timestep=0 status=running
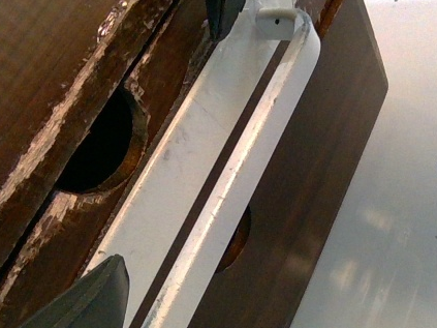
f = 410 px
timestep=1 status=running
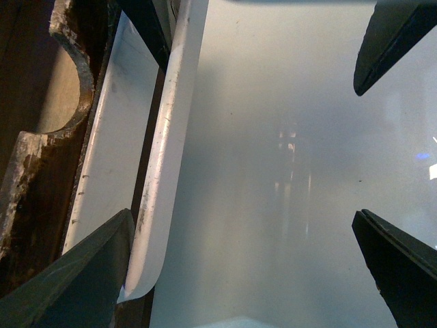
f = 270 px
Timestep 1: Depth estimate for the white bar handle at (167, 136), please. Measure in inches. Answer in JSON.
{"answer_in": 3.7}
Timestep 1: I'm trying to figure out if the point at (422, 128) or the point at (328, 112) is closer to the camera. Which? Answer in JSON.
{"answer": "point at (422, 128)"}
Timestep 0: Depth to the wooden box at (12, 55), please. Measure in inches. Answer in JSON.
{"answer_in": 5.8}
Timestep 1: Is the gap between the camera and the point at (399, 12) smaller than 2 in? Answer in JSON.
{"answer": false}
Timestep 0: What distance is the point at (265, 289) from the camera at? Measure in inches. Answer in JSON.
{"answer_in": 9.1}
